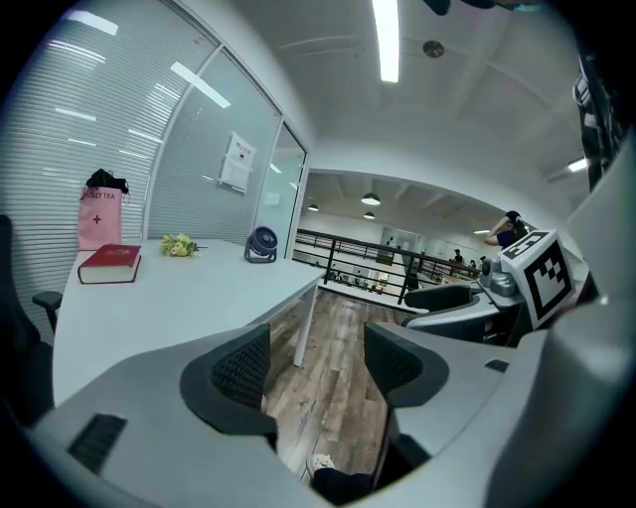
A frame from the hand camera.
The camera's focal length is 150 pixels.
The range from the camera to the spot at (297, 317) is 1.7 meters.
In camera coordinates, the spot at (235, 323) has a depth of 0.3 meters.
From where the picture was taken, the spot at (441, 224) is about 3.3 meters away.
